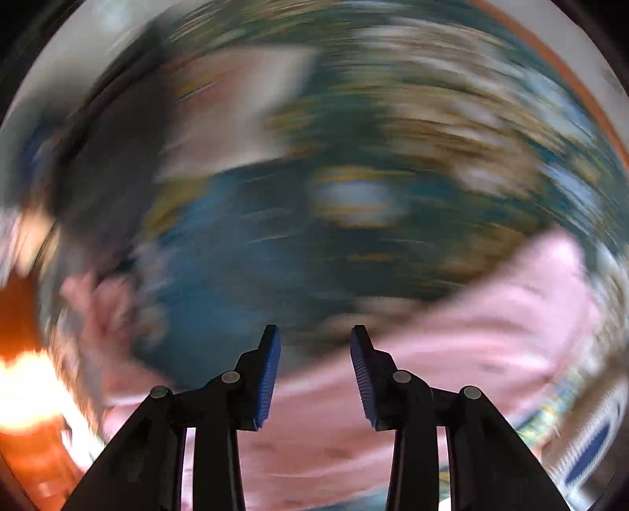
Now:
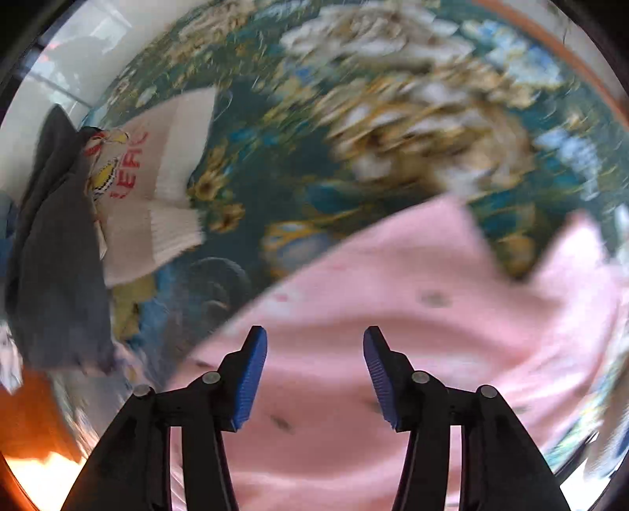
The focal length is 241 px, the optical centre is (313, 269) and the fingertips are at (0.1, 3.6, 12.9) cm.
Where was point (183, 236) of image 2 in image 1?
[256, 153]
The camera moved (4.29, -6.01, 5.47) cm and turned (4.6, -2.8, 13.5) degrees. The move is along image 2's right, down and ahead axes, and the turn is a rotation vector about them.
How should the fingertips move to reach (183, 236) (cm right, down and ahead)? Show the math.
Match in image 1: (256, 153)
Lens distortion: too large to triangulate
Depth ≈ 20.7 cm
Right of the camera ≈ -12.5 cm
Down from the camera ≈ -3.2 cm
From the fingertips = (right, down, depth) − fingertips = (-12.5, -3.2, 20.7) − (0.1, 3.6, 12.9) = (-12.6, -6.8, 7.8) cm
Between the fingers? no
